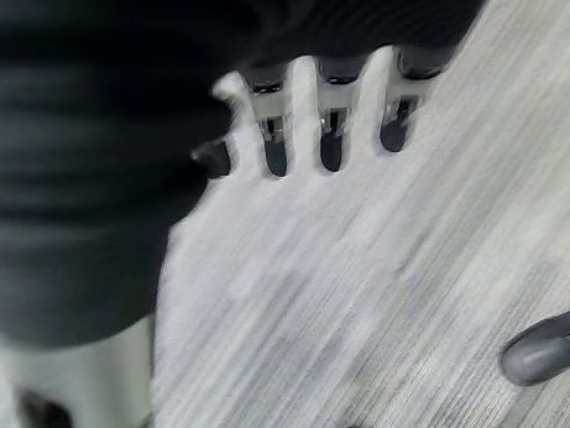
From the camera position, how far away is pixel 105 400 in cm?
7.5

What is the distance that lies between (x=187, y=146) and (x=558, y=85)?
0.70 meters

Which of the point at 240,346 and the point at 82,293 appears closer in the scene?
the point at 82,293

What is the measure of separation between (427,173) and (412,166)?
0.03m

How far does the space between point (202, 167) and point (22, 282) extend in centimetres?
3.4

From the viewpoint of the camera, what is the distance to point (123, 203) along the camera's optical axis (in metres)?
0.06

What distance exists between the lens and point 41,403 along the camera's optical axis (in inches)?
2.84

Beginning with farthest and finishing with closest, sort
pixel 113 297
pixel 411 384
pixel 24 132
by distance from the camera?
pixel 411 384 → pixel 113 297 → pixel 24 132

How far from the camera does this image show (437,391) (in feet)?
1.82

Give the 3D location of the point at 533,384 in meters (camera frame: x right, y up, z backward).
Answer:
(0.345, -0.237, -0.531)

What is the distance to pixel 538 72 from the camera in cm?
59.9

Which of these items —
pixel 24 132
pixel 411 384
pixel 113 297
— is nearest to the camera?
pixel 24 132

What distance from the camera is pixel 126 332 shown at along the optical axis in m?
0.07

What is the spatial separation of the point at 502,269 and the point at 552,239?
0.274ft

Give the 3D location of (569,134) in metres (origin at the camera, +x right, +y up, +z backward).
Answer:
(0.424, 0.119, -0.582)

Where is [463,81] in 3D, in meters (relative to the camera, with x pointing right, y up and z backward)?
(0.274, 0.205, -0.605)

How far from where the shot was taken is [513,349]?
54.3 centimetres

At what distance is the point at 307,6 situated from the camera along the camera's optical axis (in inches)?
2.86

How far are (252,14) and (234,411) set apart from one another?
0.61 metres

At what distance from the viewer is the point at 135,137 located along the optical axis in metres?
0.06

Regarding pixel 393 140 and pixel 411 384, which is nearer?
pixel 393 140

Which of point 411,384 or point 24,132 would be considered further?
point 411,384

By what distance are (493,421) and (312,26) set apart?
0.64 metres
